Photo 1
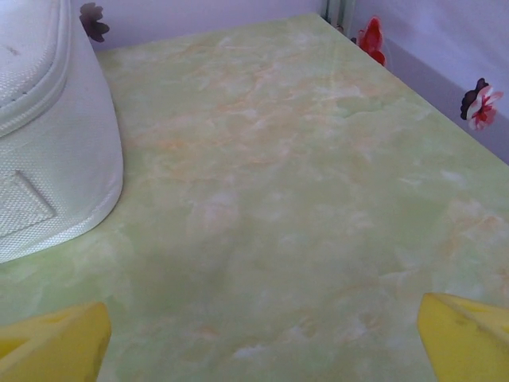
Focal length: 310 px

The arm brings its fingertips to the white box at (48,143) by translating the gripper 100 millimetres left, 32 millimetres up and 71 millimetres forward.
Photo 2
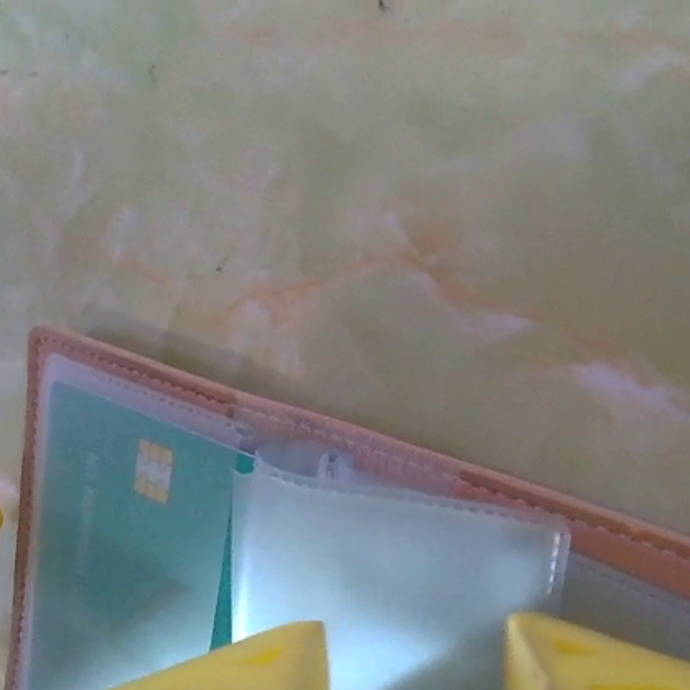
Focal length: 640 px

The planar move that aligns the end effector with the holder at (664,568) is 34 millimetres right and 14 millimetres up.
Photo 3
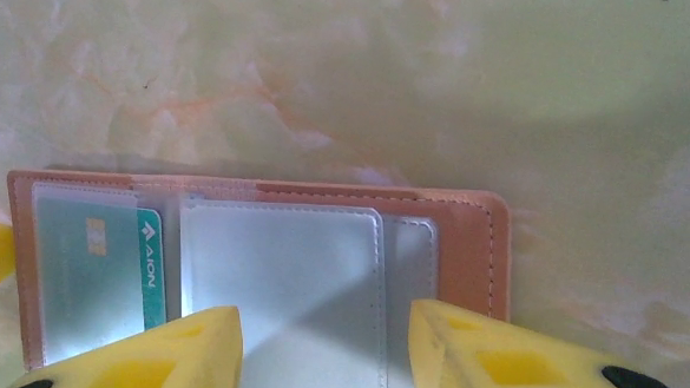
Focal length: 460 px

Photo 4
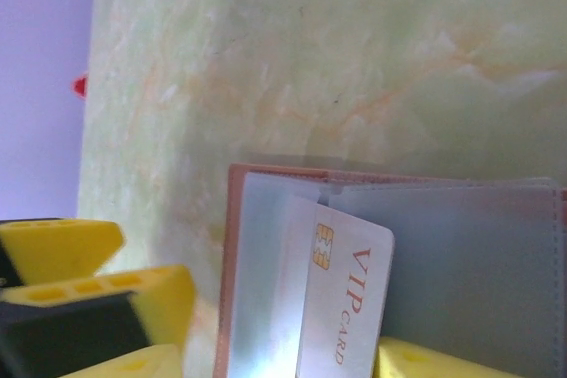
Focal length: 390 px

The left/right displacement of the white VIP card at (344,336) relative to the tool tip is 17 millimetres right.
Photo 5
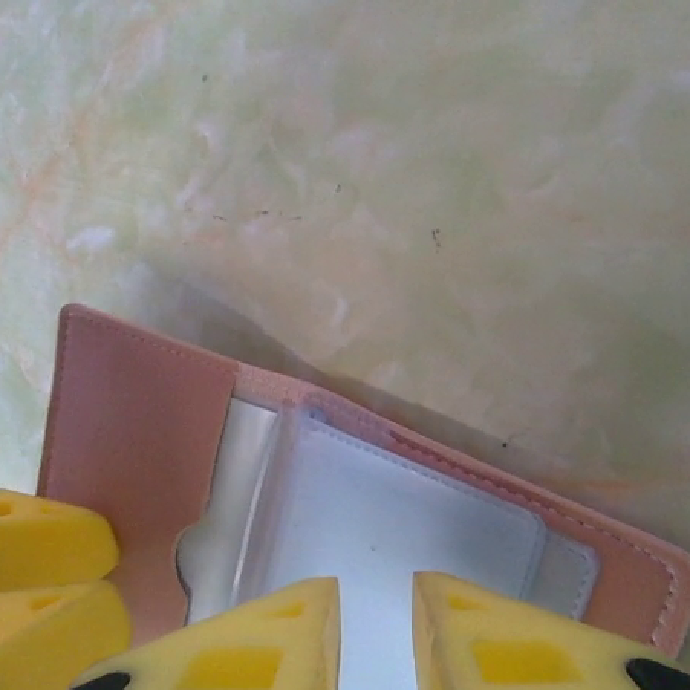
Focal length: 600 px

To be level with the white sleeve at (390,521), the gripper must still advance 26 millimetres.
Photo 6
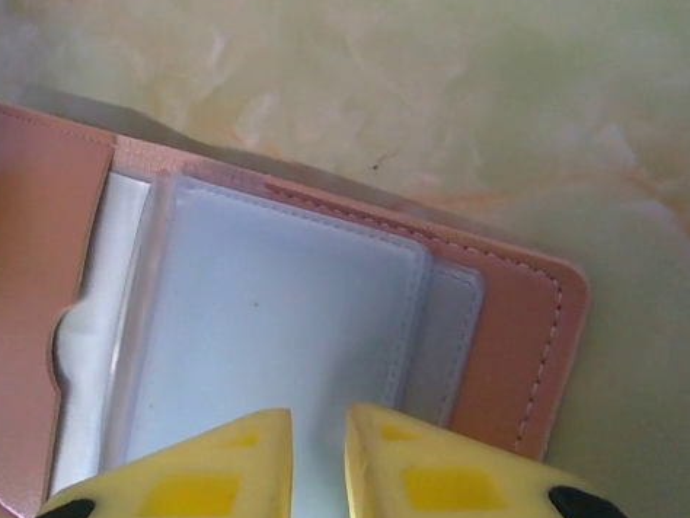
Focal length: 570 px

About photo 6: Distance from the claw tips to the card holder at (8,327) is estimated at 100 millimetres.
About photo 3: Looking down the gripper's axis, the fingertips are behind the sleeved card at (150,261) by 33 millimetres.
